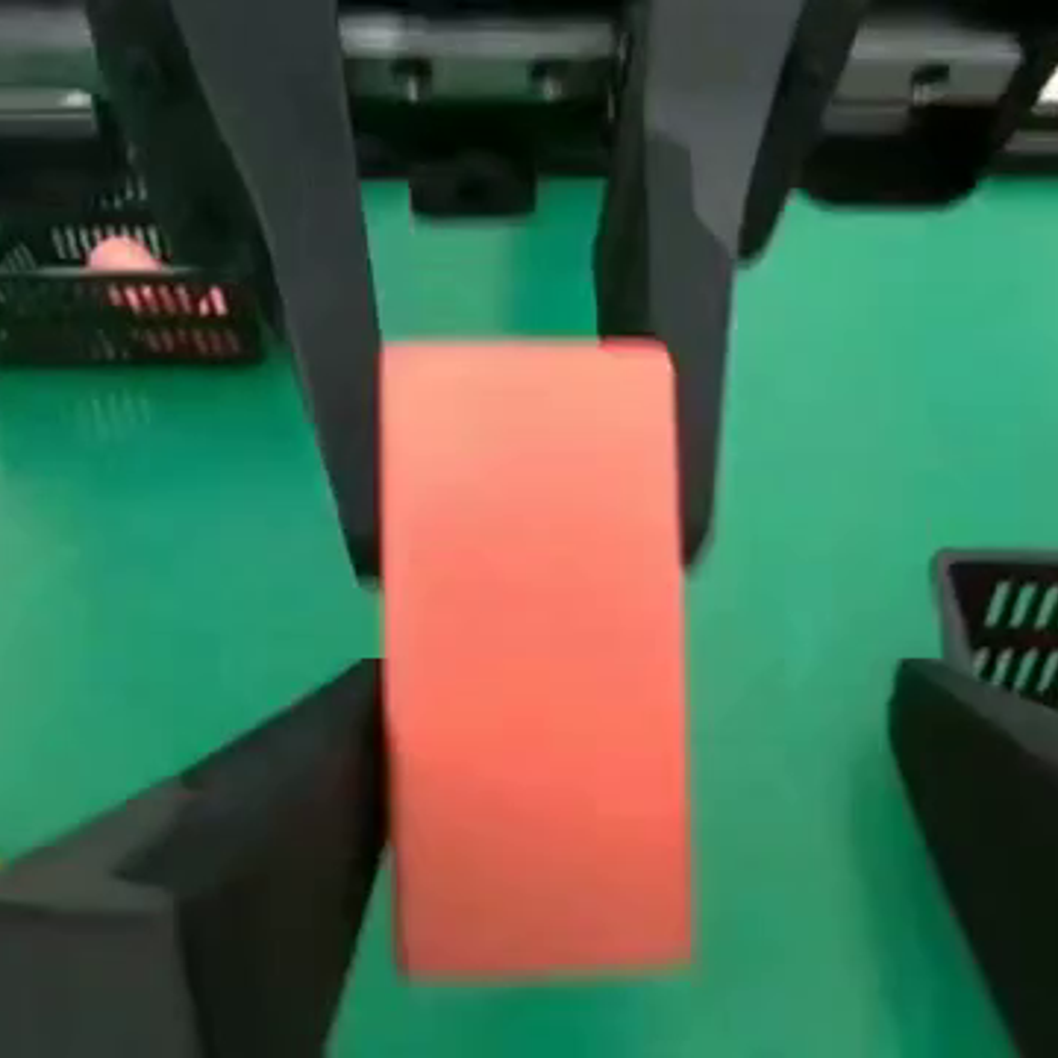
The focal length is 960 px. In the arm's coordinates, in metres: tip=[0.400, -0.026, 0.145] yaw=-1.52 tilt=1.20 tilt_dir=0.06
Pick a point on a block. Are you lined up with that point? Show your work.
Block: at (536, 650)
Going straight down, the gripper lands at: (647, 696)
Error right in the picture ≈ -0.012 m
Error up in the picture ≈ -0.010 m (as if seen from straight overhead; perspective puts the point's pixel above the landing spot)
Picture right, in the arm's axes = (cos(yaw), sin(yaw)) = (cos(-1.52), sin(-1.52)) = (0.051, -0.999)
Picture up, in the arm's axes = (-sin(yaw), cos(yaw)) = (0.999, 0.051)
Move = error right × picture right + error up × picture up = -0.012 × (0.051, -0.999) + (-0.010) × (0.999, 0.051) = (-0.011, 0.011) m
Goal = tip + move = (0.400, -0.026) + (-0.011, 0.011) = (0.389, -0.015) m
Distance to move = √((-0.011)² + 0.011²) = 0.016 m
Lined up (within 0.02 m)? 0.016 < 0.02, so yes
